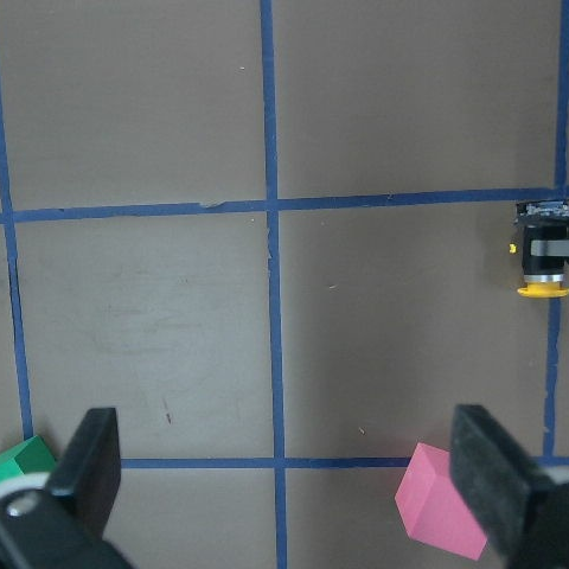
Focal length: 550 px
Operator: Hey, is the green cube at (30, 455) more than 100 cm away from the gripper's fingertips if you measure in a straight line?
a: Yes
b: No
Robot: b: No
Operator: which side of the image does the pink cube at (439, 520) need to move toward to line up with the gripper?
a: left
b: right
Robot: a: left
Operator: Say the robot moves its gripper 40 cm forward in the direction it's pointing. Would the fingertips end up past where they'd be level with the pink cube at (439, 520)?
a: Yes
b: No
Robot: a: Yes
